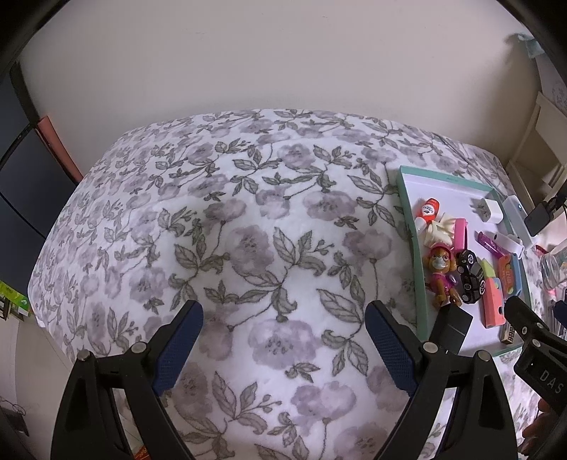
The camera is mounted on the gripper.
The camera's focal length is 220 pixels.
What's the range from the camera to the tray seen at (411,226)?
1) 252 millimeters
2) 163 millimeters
1

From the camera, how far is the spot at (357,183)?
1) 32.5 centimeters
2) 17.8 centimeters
1

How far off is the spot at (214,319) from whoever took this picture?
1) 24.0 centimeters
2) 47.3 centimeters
1

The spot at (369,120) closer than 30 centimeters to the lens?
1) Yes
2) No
2

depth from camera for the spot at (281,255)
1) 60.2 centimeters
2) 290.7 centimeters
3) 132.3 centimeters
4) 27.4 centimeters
4

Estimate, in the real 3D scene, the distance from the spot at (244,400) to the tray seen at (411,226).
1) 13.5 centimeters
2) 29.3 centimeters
2

